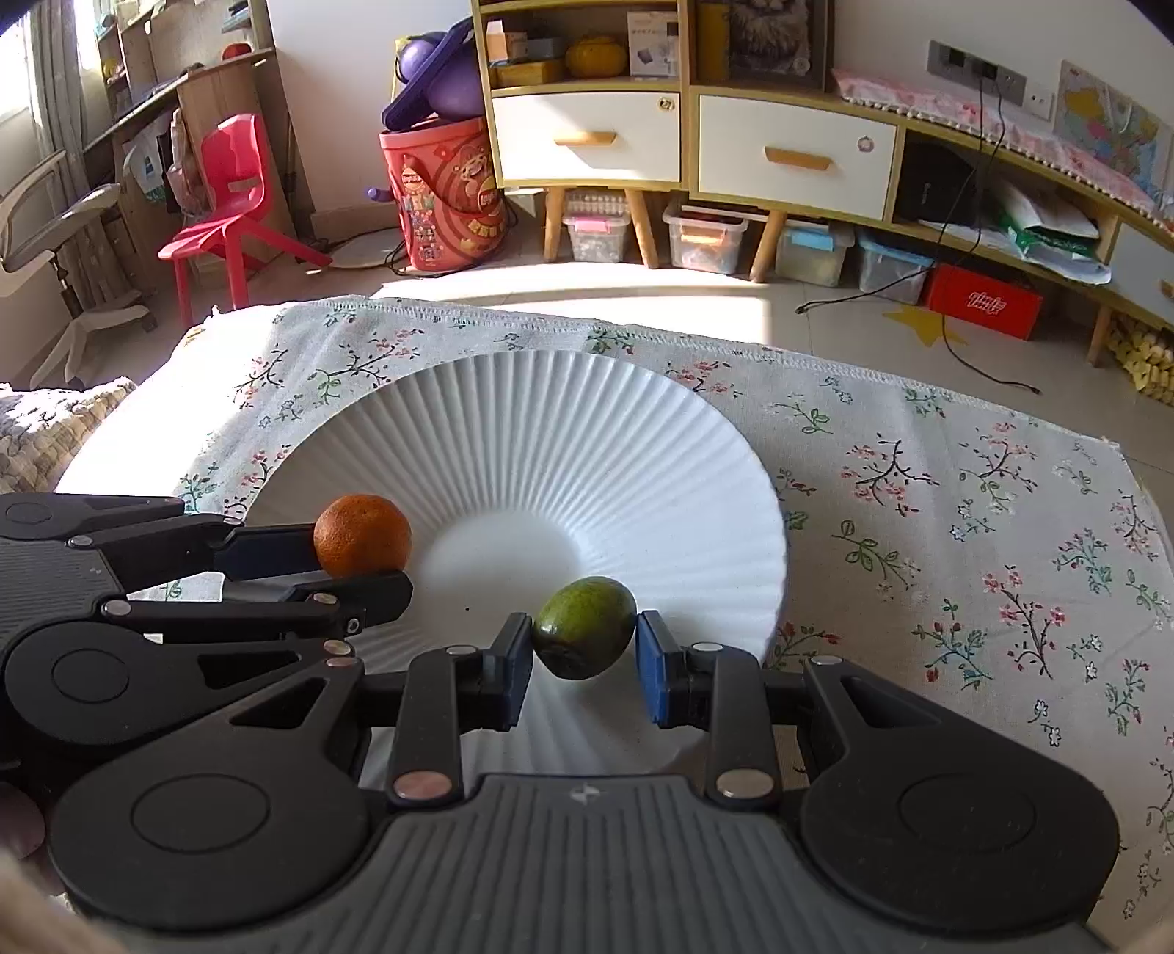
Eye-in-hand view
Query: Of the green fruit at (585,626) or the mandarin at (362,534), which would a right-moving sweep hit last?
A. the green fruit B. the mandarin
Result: A. the green fruit
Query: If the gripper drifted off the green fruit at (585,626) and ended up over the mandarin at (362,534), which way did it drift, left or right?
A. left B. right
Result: A. left
